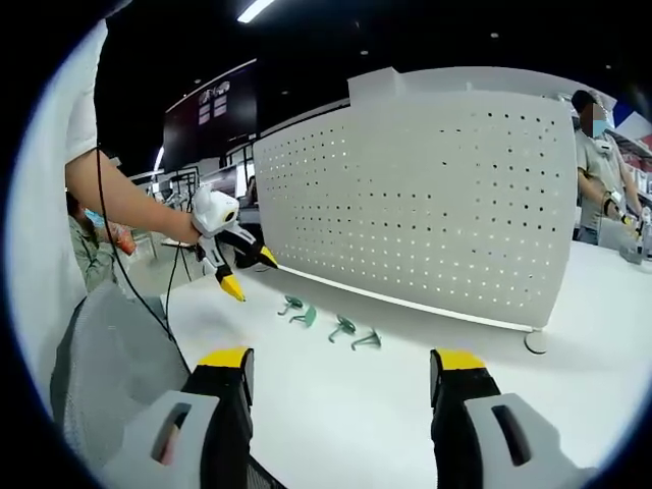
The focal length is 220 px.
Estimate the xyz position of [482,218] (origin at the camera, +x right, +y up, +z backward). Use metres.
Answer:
(0.209, 0.046, -0.262)

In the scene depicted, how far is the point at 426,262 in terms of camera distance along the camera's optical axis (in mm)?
339

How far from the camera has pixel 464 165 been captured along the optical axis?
0.836 feet

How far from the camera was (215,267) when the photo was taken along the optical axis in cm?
31.6

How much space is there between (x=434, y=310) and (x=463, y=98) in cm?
35.6

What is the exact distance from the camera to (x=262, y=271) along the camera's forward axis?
60.0 cm

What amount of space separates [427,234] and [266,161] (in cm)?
43.8

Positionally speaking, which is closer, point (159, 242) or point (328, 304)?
point (328, 304)

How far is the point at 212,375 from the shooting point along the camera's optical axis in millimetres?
71

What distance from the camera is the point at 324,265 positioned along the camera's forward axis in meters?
0.493

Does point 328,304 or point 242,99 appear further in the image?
point 242,99

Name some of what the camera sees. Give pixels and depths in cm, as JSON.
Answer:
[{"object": "perforated mounting plate", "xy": [428, 194], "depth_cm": 30.4}]

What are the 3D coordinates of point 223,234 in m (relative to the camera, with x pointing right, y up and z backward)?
(-0.217, 0.029, -0.367)

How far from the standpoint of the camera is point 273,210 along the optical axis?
552mm

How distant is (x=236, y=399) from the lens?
0.063 metres

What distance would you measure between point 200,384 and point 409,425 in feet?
0.693

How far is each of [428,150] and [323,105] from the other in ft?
13.240

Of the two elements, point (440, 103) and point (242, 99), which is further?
point (242, 99)
